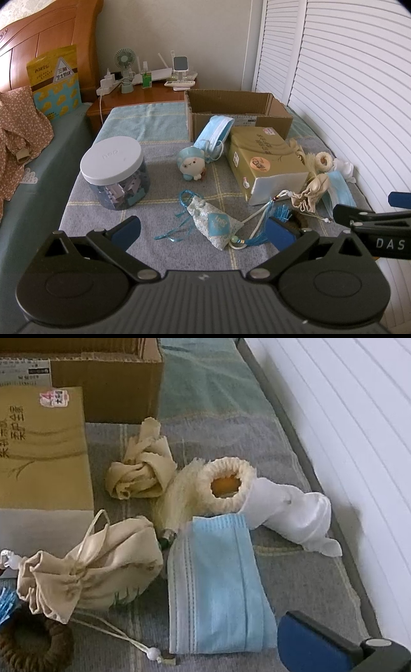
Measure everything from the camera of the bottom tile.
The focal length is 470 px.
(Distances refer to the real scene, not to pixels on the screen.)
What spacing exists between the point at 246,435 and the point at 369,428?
0.114 metres

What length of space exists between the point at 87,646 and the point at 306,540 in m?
0.164

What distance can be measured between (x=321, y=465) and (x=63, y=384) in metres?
0.229

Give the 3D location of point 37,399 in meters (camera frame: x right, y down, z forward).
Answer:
(-0.115, -0.074, 0.310)

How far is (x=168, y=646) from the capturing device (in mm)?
263

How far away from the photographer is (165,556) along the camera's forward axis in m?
0.306

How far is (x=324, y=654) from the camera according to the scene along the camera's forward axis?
0.355 feet

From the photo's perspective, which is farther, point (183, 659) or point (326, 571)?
point (326, 571)

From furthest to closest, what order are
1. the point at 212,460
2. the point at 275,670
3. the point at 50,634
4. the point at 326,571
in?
the point at 212,460 > the point at 326,571 > the point at 275,670 > the point at 50,634

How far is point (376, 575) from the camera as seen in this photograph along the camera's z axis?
320mm

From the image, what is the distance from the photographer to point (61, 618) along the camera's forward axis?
0.717 ft

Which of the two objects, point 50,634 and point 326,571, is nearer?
point 50,634

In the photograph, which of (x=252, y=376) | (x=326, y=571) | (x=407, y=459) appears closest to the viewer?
(x=407, y=459)

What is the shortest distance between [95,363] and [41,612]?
211mm

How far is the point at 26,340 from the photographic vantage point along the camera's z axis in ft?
1.476

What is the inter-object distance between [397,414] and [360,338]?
0.079m

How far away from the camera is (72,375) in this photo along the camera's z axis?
0.357 m

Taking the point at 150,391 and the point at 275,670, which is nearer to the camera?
the point at 275,670

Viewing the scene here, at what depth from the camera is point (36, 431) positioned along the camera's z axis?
0.926 ft

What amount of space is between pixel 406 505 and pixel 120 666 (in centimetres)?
20.3

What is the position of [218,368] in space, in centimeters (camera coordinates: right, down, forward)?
(1.7, -15.0, 51.1)

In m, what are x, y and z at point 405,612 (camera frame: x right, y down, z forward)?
(0.132, 0.068, 0.284)

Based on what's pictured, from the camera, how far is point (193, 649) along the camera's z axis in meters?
0.250
